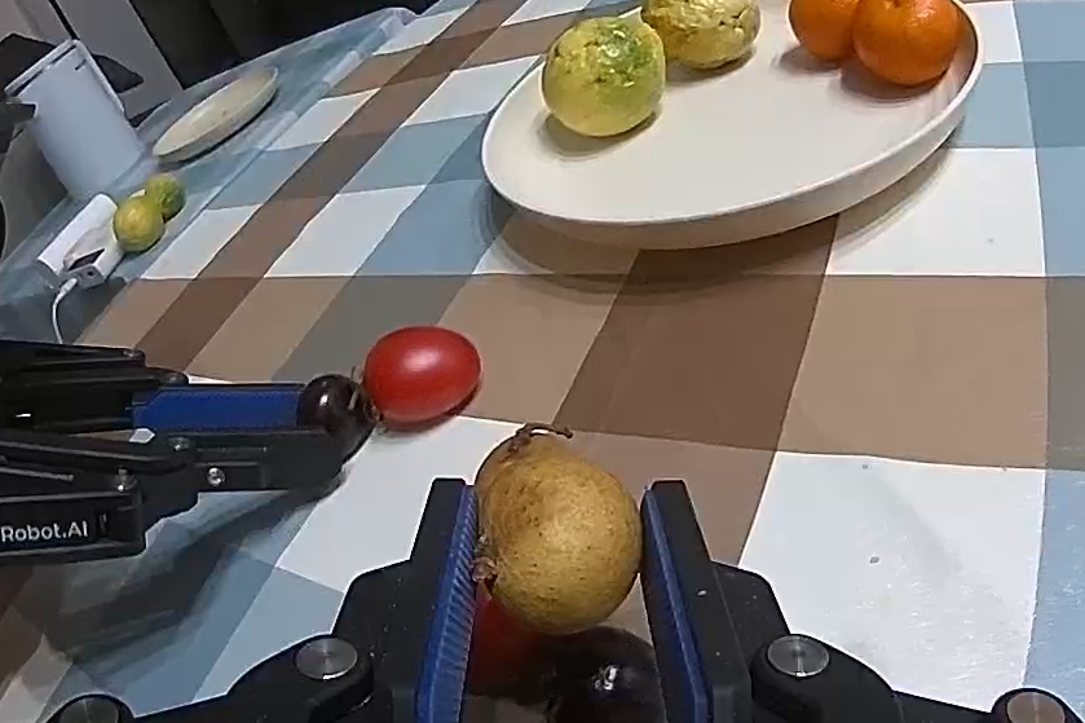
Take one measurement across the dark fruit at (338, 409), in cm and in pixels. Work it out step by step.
Actual size ≈ 2.5 cm
Opposite edges: (304, 386), (371, 432)
Apparent size = √((371 − 304)² + (432 − 386)²) = 81 px
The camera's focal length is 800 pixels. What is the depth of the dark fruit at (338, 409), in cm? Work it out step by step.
Depth = focal length × actual size ÷ apparent size = 800 × 2.5 ÷ 81 = 24.7 cm
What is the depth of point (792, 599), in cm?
15.6
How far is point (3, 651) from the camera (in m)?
0.232
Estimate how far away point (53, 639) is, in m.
0.228
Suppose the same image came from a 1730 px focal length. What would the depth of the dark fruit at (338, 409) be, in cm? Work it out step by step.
Depth = focal length × actual size ÷ apparent size = 1730 × 2.5 ÷ 81 = 53.4 cm
